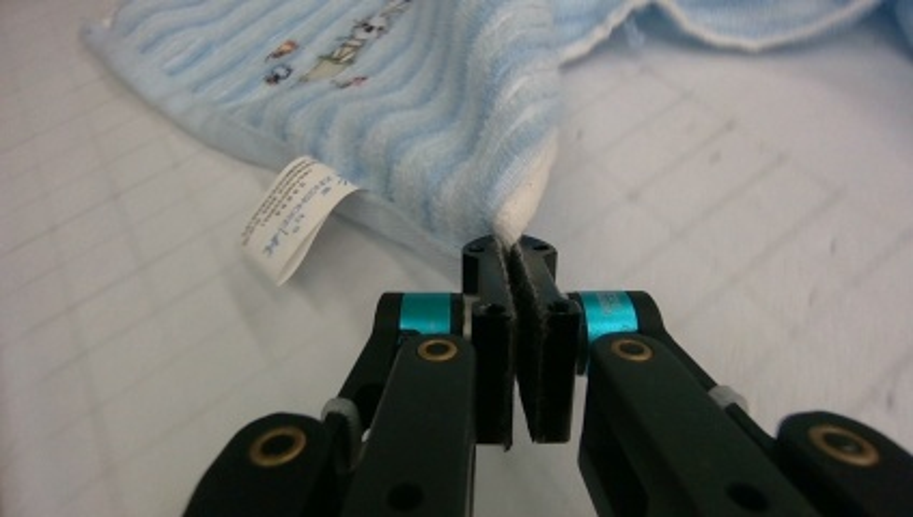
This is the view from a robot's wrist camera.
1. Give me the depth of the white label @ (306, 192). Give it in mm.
approx. 129 mm
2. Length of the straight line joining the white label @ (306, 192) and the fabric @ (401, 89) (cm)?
approx. 7.3 cm
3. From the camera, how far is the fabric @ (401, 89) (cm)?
approx. 18.0 cm
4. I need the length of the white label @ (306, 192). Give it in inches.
approx. 1.4 in
